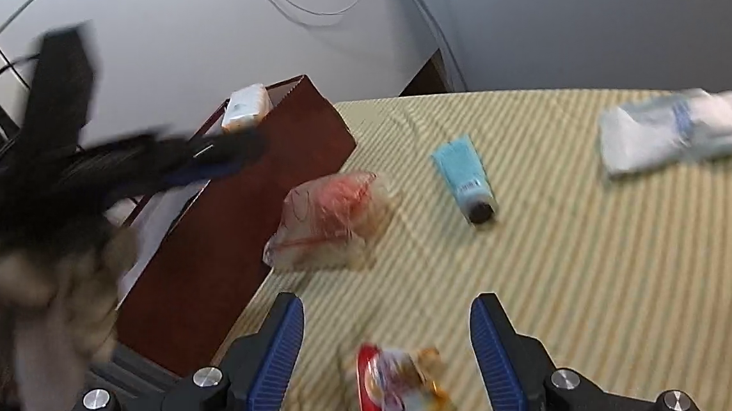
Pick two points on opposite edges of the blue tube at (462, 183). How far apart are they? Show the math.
Real span ≈ 2.9 cm
Opposite edges: (450, 190), (486, 172)
Span in the image = √((486 - 450)² + (190 - 172)²) = 40 px
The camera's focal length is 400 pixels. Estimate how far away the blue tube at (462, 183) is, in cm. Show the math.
Distance from the camera = focal length · real span / span in the image = 400 · 2.9 / 40 = 29.0 cm
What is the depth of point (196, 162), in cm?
17.6
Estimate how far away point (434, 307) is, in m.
0.239
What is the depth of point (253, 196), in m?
0.339
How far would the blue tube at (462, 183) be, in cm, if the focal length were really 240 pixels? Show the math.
Distance from the camera = focal length · real span / span in the image = 240 · 2.9 / 40 = 17.4 cm
